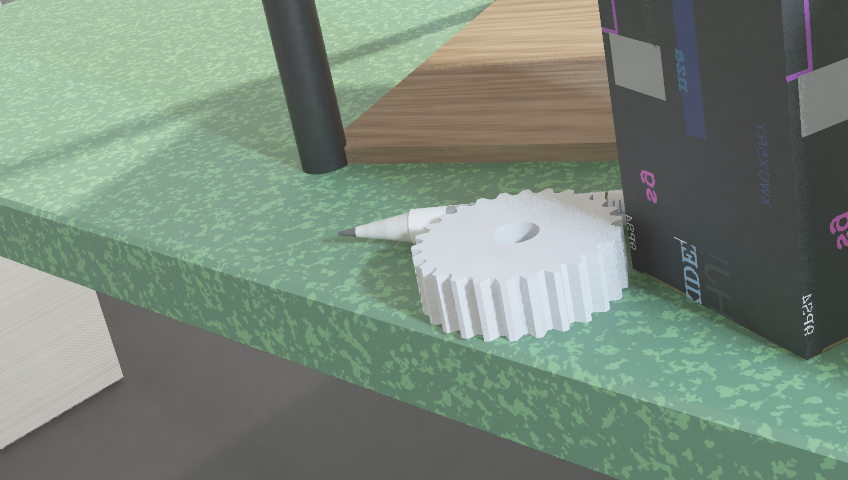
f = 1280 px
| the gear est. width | 6 centimeters |
